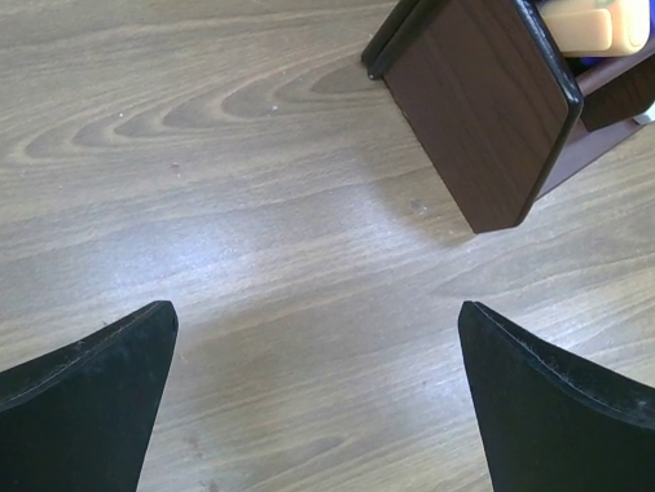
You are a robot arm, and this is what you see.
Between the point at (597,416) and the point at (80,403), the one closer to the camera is the point at (597,416).
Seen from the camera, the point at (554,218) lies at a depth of 34.4 centimeters.
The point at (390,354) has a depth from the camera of 31.4 centimeters.
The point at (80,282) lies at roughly 28.7 centimeters from the camera.
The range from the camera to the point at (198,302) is 29.7 centimeters.
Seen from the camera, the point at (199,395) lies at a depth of 29.2 centimeters.
